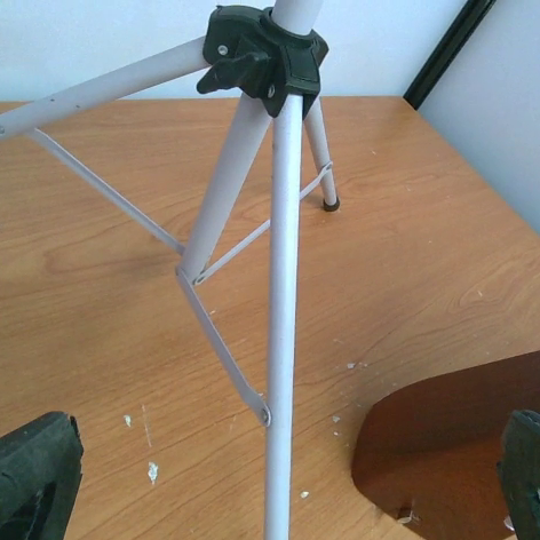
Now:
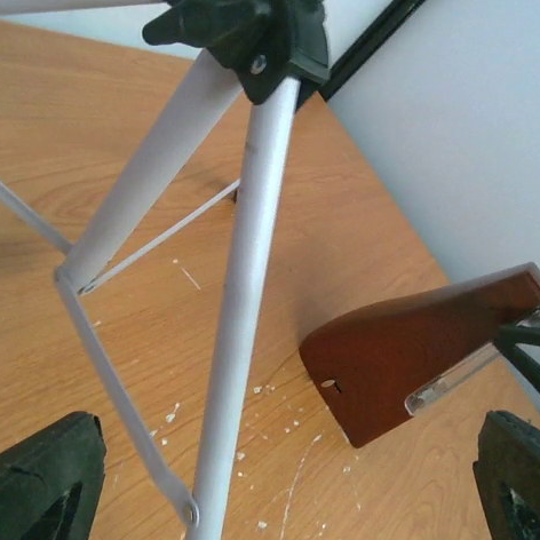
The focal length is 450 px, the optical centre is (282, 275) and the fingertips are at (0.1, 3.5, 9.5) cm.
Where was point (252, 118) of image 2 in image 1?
[274, 127]
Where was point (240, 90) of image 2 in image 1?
[266, 111]
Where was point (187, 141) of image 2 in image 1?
[244, 154]
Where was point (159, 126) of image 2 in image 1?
[225, 147]
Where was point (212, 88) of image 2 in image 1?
[253, 113]
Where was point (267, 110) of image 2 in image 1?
[280, 120]
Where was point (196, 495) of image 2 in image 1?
[268, 404]
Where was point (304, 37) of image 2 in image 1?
[296, 66]
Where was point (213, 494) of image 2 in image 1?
[279, 403]
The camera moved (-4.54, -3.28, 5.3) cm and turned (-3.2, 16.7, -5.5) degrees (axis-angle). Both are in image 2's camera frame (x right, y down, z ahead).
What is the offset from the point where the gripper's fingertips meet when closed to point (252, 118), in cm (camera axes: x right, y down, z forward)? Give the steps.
Match in image 1: (274, 127)
Lens distortion: small
Without the rotation = (274, 127) rotated by (3.2, -16.7, 5.5) degrees = (154, 84)
Parallax in x = 154 - 252 = -98 px
Pixels from centre = 154 - 282 = -128 px
Depth = (focal length × move right - pixels from centre × move ahead) / parallax = (450 × (-4.54) - (-128) × 5.3) / (-98) = (-2043 - (-678.4)) / (-98) = -1364.6 / (-98) = 13.9 cm
Right of the camera = (x - centre x) × depth / focal length = (252 - 282) × 13.9 / 450 = -0.9 cm
Down from the camera = (y - centre y) × depth / focal length = (118 - 275) × 13.9 / 450 = -4.8 cm
From the fingertips = (right, down, depth) - fingertips = (-0.9, -4.8, 13.9) - (0.1, 3.5, 9.5) = (-1.0, -8.3, 4.4) cm
Is that point where the fingertips would close? no
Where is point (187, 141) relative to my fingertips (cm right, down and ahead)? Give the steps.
Match in image 1: (244, 154)
Lens distortion: small
Without the rotation = (244, 154) rotated by (3.2, -16.7, 5.5) degrees = (117, 107)
Parallax in x = 117 - 187 = -70 px
Pixels from centre = 117 - 282 = -165 px
Depth = (focal length × move right - pixels from centre × move ahead) / parallax = (450 × (-4.54) - (-165) × 5.3) / (-70) = (-2043 - (-874.5)) / (-70) = -1168.5 / (-70) = 16.7 cm
Right of the camera = (x - centre x) × depth / focal length = (187 - 282) × 16.7 / 450 = -3.5 cm
Down from the camera = (y - centre y) × depth / focal length = (141 - 275) × 16.7 / 450 = -5.0 cm
From the fingertips = (right, down, depth) - fingertips = (-3.5, -5.0, 16.7) - (0.1, 3.5, 9.5) = (-3.6, -8.5, 7.2) cm
Is that point where the fingertips would close? no
